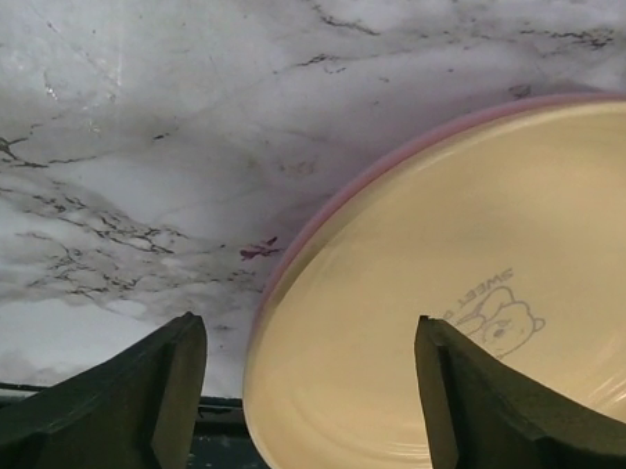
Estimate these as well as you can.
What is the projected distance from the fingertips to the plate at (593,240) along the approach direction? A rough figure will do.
50mm.
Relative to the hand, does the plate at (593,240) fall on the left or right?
Right.
